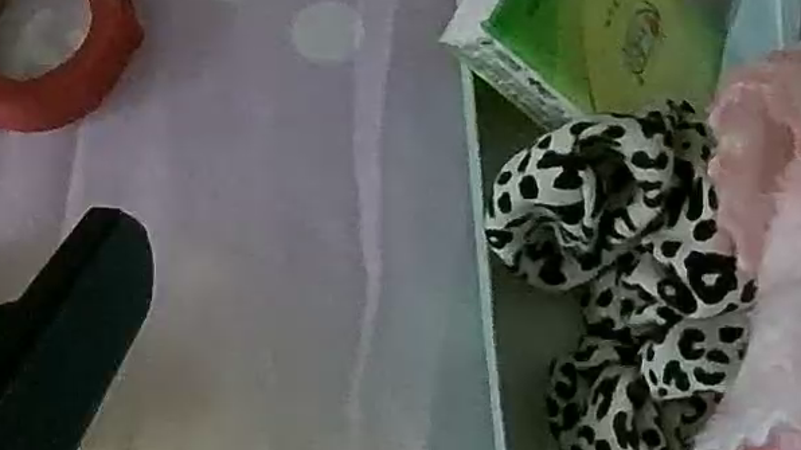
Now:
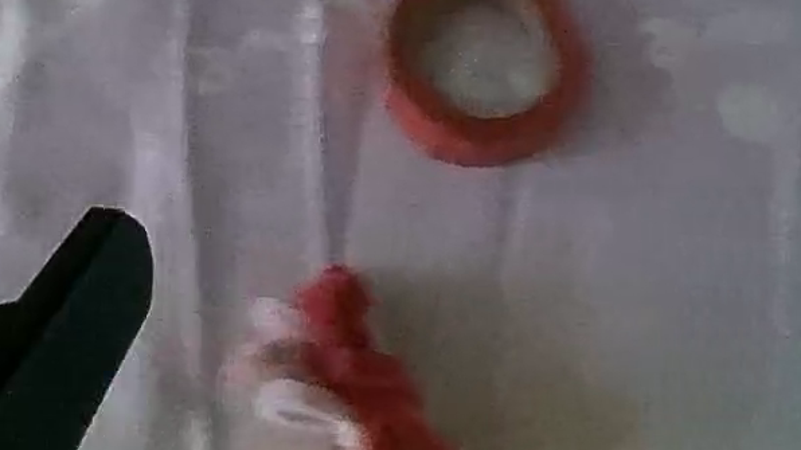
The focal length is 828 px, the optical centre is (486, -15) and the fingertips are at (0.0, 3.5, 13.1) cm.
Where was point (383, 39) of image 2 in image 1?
out of view
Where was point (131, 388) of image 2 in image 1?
out of view
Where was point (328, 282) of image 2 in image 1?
out of view
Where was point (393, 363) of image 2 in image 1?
out of view
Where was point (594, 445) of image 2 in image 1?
[168, 404]
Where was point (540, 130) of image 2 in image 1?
[92, 84]
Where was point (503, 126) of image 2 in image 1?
[48, 86]
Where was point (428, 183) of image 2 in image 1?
out of view
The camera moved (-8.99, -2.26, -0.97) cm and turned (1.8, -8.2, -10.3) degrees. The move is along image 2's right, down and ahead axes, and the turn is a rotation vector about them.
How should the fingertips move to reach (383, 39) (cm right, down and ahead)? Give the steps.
Same point in image 1: out of view, so can't triangulate
Estimated depth ≈ 21.0 cm
Right of the camera = (x − centre x) × depth ÷ focal length = (383 − 486) × 21.0 ÷ 828 = -2.6 cm
Down from the camera = (y − centre y) × depth ÷ focal length = (39 − (-15)) × 21.0 ÷ 828 = 1.4 cm
From the fingertips = (right, down, depth) − fingertips = (-2.6, 1.4, 21.0) − (0.0, 3.5, 13.1) = (-2.6, -2.1, 7.9) cm
Would the fingertips close on that exact spot? no
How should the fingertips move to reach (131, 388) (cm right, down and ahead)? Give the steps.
Same point in image 1: out of view, so can't triangulate
Estimated depth ≈ 16.4 cm
Right of the camera ≈ -8.3 cm
Down from the camera ≈ 9.4 cm
From the fingertips = (right, down, depth) − fingertips = (-8.3, 9.4, 16.4) − (0.0, 3.5, 13.1) = (-8.3, 5.9, 3.3) cm
Would the fingertips close on that exact spot? no
